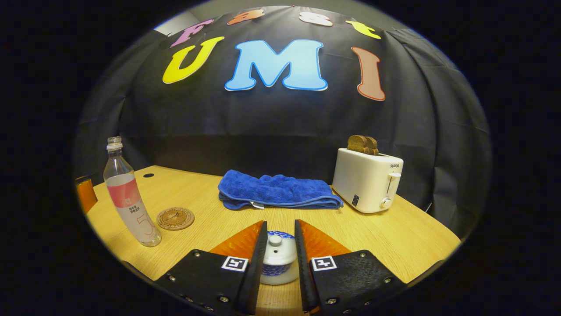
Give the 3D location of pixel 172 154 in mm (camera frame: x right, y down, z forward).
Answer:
(-461, -35, 466)

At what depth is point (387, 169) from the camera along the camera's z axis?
0.236m

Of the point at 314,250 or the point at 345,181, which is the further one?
the point at 345,181

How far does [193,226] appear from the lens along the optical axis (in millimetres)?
193

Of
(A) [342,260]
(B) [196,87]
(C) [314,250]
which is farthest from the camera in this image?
(B) [196,87]

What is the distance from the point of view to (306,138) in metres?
0.445

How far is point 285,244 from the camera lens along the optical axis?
10.5 centimetres

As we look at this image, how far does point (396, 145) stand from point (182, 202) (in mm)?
797

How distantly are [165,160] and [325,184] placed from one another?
661 millimetres

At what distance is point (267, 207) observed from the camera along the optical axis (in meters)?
0.307

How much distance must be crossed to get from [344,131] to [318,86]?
197 millimetres

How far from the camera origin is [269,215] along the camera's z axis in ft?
0.896

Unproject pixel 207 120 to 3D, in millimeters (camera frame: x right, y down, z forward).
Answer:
(-260, -170, 432)

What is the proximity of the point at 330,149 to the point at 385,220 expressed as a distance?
12.28 inches

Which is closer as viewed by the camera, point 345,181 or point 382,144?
point 345,181

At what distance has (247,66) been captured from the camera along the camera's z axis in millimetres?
385

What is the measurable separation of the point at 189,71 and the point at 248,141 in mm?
448

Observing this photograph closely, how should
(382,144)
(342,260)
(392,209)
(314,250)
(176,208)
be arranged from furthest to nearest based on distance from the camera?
(382,144) > (392,209) > (176,208) > (314,250) > (342,260)

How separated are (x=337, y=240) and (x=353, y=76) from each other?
0.599m

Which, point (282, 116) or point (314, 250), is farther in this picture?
point (282, 116)

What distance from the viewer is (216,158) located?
0.472m

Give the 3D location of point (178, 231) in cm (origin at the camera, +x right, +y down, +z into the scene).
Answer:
(-17.8, 13.8, 16.6)

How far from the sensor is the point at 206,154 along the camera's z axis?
469 millimetres
